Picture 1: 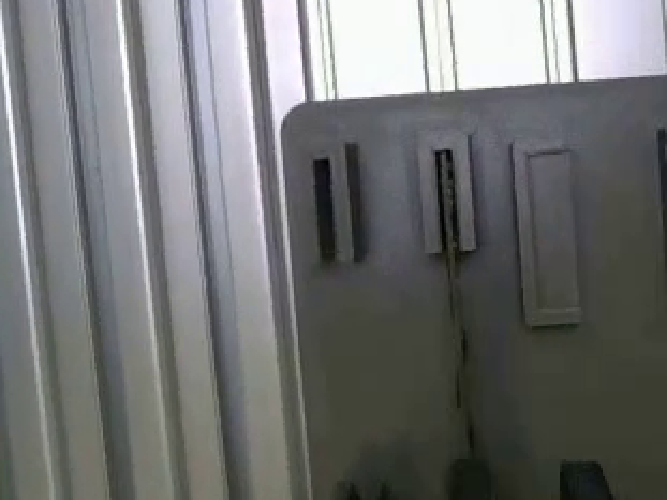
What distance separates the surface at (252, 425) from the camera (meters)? 0.290m.
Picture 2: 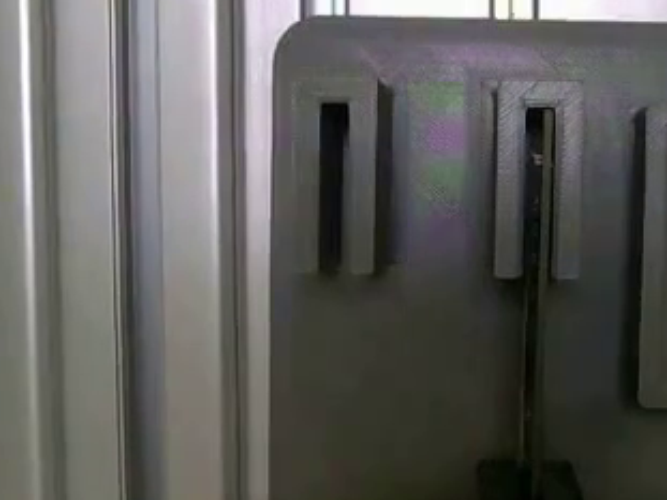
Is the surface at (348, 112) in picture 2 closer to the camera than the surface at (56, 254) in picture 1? Yes.
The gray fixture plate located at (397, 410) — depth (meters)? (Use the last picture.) 0.172m.
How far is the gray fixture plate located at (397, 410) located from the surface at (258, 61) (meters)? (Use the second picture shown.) 0.078m.
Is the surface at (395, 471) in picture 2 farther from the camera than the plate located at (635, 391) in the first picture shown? No.
